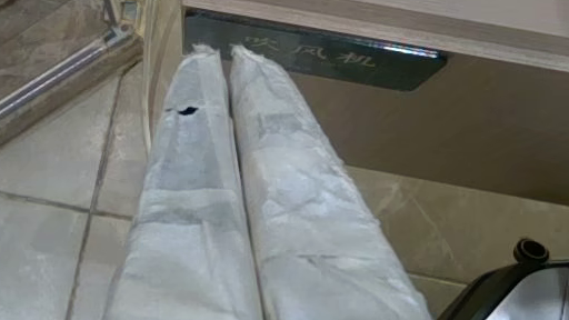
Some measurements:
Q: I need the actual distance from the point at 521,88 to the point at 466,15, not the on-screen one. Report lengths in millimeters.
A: My estimate is 206 millimeters.
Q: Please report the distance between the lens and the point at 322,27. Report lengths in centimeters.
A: That's 26.8 centimeters.
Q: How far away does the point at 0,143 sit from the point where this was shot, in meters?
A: Close to 0.677 meters.
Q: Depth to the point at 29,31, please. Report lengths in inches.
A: The depth is 26.7 inches.
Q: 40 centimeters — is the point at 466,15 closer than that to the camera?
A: no
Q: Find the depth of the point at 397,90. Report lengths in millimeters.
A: About 324 millimeters.
